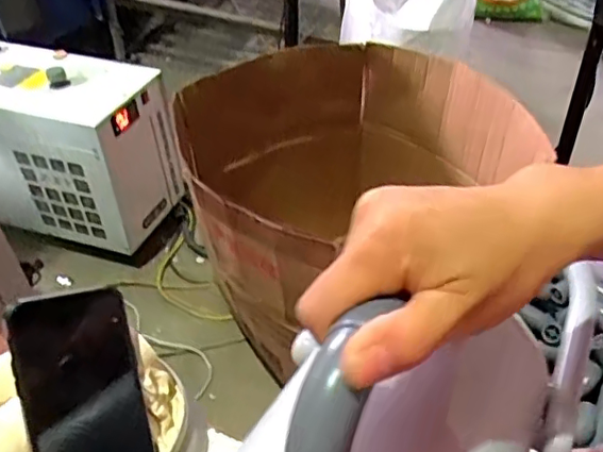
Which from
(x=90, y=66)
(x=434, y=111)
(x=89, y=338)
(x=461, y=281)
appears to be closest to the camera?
(x=461, y=281)

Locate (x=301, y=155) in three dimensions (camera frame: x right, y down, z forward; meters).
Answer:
(0.004, -0.187, 1.688)

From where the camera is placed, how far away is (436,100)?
143.6 cm

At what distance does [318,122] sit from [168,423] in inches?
45.44

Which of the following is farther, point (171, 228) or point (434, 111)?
point (171, 228)

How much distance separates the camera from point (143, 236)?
174.2 centimetres

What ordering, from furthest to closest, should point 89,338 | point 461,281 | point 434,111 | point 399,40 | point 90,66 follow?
point 399,40 > point 90,66 > point 434,111 > point 89,338 > point 461,281

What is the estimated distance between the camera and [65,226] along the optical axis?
170.9 cm

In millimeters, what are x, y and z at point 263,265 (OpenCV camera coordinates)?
(-60, 65, 1014)

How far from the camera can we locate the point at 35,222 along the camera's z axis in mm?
1731

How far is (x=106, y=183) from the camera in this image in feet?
5.17

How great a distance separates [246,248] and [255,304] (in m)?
0.15

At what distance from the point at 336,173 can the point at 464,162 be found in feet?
1.16

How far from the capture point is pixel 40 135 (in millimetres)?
1550

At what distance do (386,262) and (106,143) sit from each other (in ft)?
4.68

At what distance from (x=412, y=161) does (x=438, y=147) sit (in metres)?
0.09

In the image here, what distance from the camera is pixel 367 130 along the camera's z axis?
5.162 ft

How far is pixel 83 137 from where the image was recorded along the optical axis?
1.50m

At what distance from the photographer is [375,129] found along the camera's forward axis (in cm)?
156.5

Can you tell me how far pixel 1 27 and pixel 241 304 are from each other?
1.60 m

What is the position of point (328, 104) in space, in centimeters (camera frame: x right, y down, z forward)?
(6.8, -29.2, 152.5)

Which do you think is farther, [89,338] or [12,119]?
[12,119]

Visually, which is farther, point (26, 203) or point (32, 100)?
point (26, 203)
